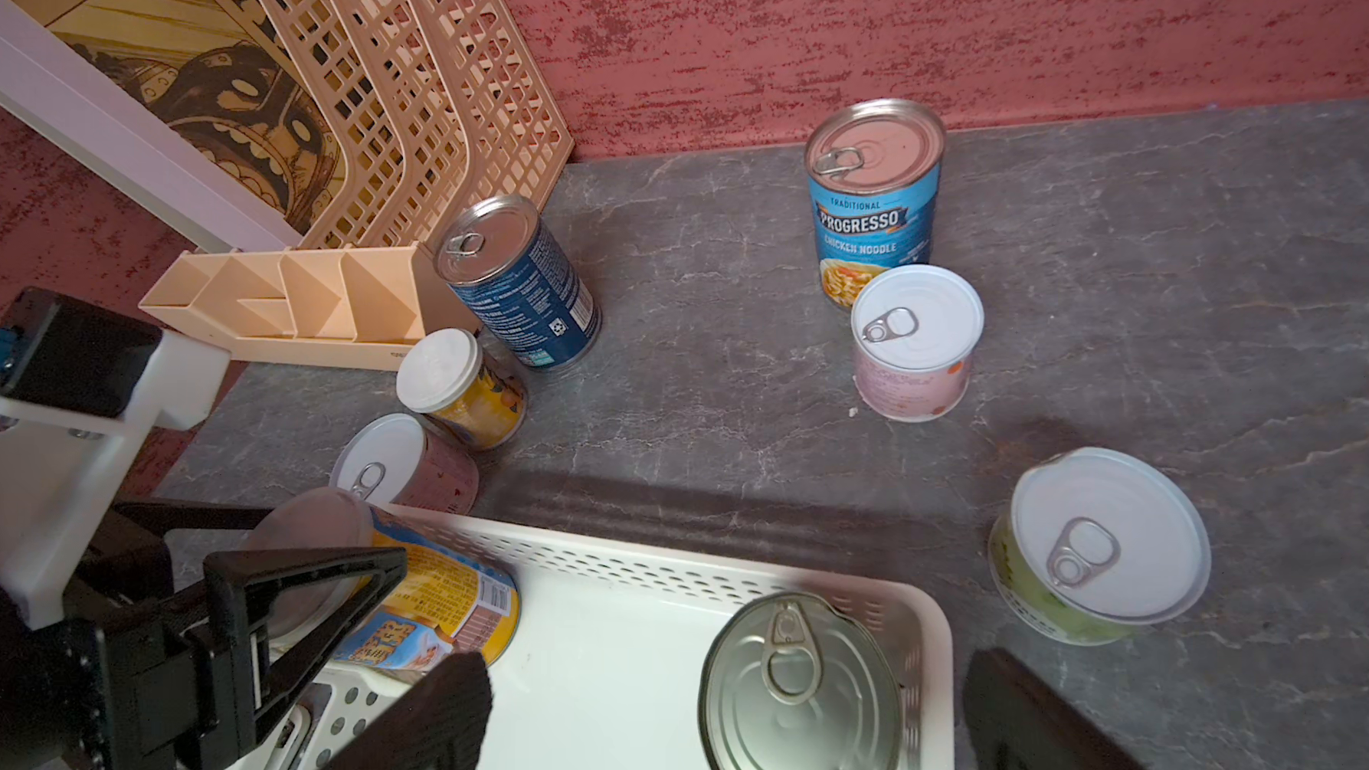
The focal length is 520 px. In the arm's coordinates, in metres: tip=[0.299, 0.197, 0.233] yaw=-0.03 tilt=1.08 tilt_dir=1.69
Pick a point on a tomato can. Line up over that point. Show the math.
Tomato can: at (799, 735)
Going straight down, the gripper lands at: (806, 725)
Error right in the image ≈ -0.003 m
Error up in the image ≈ -0.003 m
Image right, in the arm's axes = (cos(yaw), sin(yaw)) = (cos(-0.03), sin(-0.03)) = (1.000, -0.030)
Image up, in the arm's axes = (-sin(yaw), cos(yaw)) = (0.030, 1.000)
Move = error right * image right + error up * image up = -0.003 * (1.000, -0.030) + (-0.003) * (0.030, 1.000) = (-0.003, -0.003) m
Goal = tip + move = (0.299, 0.197) + (-0.003, -0.003) = (0.296, 0.194) m
Length of the move = sqrt((-0.003)^2 + (-0.003)^2) = 0.004 m
Lined up already (within 0.02 m)? 0.004 < 0.02, so yes
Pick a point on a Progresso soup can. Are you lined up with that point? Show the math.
Progresso soup can: at (875, 201)
Going straight down, the gripper lands at: (806, 725)
Error right in the image ≈ 0.064 m
Error up in the image ≈ 0.251 m
Image right, in the arm's axes = (cos(yaw), sin(yaw)) = (cos(-0.03), sin(-0.03)) = (1.000, -0.030)
Image up, in the arm's axes = (-sin(yaw), cos(yaw)) = (0.030, 1.000)
Move = error right * image right + error up * image up = 0.064 * (1.000, -0.030) + 0.251 * (0.030, 1.000) = (0.072, 0.249) m
Goal = tip + move = (0.299, 0.197) + (0.072, 0.249) = (0.371, 0.446) m
Length of the move = sqrt(0.072^2 + 0.249^2) = 0.259 m
Lined up (within 0.02 m)? 0.259 >= 0.02, so no
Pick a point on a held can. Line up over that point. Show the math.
Held can: at (442, 588)
Going straight down, the gripper lands at: (806, 725)
Error right in the image ≈ -0.197 m
Error up in the image ≈ 0.063 m
Image right, in the arm's axes = (cos(yaw), sin(yaw)) = (cos(-0.03), sin(-0.03)) = (1.000, -0.030)
Image up, in the arm's axes = (-sin(yaw), cos(yaw)) = (0.030, 1.000)
Move = error right * image right + error up * image up = -0.197 * (1.000, -0.030) + 0.063 * (0.030, 1.000) = (-0.195, 0.069) m
Goal = tip + move = (0.299, 0.197) + (-0.195, 0.069) = (0.104, 0.266) m
Length of the move = sqrt((-0.195)^2 + 0.069^2) = 0.207 m
Lined up already (within 0.02 m)? 0.207 >= 0.02, so no
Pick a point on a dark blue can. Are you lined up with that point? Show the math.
Dark blue can: at (525, 296)
Going straight down, the gripper lands at: (806, 725)
Error right in the image ≈ -0.189 m
Error up in the image ≈ 0.257 m
Image right, in the arm's axes = (cos(yaw), sin(yaw)) = (cos(-0.03), sin(-0.03)) = (1.000, -0.030)
Image up, in the arm's axes = (-sin(yaw), cos(yaw)) = (0.030, 1.000)
Move = error right * image right + error up * image up = -0.189 * (1.000, -0.030) + 0.257 * (0.030, 1.000) = (-0.181, 0.263) m
Goal = tip + move = (0.299, 0.197) + (-0.181, 0.263) = (0.118, 0.460) m
Length of the move = sqrt((-0.181)^2 + 0.263^2) = 0.319 m
Lined up (within 0.02 m)? 0.319 >= 0.02, so no
